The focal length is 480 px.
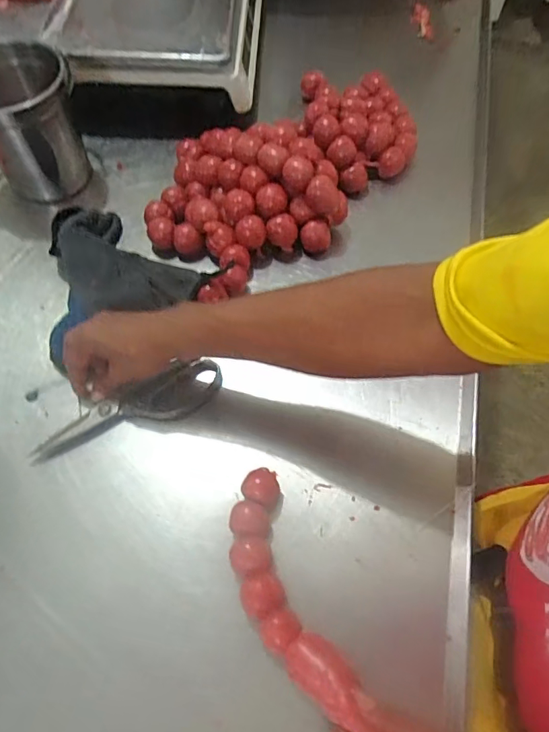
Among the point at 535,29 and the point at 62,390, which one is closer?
the point at 62,390

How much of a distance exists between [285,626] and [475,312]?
0.957 ft

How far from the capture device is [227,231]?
0.59 meters

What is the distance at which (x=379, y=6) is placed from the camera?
0.92 meters

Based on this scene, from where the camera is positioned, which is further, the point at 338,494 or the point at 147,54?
the point at 147,54

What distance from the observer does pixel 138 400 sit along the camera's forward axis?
1.669ft

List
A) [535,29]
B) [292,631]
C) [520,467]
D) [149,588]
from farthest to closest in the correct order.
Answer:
[535,29] > [520,467] > [149,588] > [292,631]

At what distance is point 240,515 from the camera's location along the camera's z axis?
0.43 meters

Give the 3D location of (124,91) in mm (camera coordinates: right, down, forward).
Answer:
(-200, -365, 690)

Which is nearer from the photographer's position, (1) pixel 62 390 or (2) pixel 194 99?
(1) pixel 62 390

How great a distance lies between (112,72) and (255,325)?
0.47 m

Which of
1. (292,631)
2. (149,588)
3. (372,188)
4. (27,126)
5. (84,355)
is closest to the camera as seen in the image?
(292,631)

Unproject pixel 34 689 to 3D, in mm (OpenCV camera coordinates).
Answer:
(-205, 277, 399)

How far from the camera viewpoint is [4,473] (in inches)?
19.28

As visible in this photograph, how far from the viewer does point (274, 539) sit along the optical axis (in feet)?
1.48

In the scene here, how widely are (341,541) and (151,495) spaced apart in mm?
192

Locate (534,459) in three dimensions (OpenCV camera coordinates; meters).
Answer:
(0.710, 0.258, 1.279)

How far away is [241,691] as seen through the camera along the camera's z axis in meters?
0.39

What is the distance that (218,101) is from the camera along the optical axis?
2.277 ft

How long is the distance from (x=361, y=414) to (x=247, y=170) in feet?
1.05

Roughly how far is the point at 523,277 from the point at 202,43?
1.816 feet

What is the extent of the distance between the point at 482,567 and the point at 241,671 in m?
0.23

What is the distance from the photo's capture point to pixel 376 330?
1.166ft
